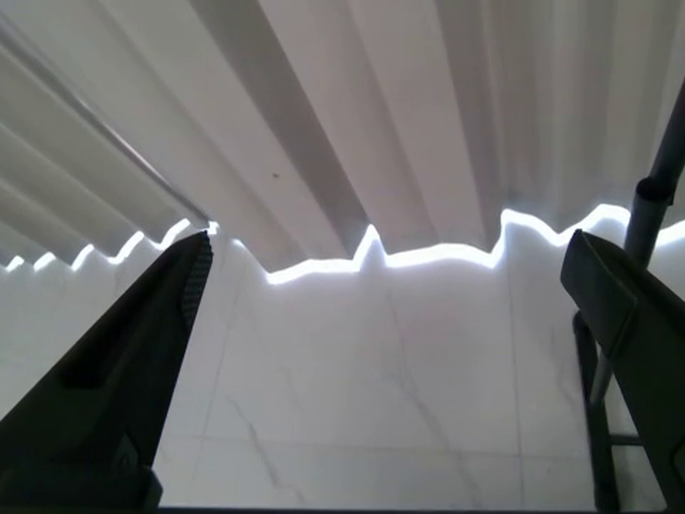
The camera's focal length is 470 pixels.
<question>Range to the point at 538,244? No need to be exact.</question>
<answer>about 1.13 m</answer>
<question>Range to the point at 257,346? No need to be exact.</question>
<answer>about 1.26 m</answer>
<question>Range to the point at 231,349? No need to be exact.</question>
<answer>about 1.28 m</answer>
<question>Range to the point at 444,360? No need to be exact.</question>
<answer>about 1.08 m</answer>
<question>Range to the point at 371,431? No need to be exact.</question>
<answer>about 1.06 m</answer>
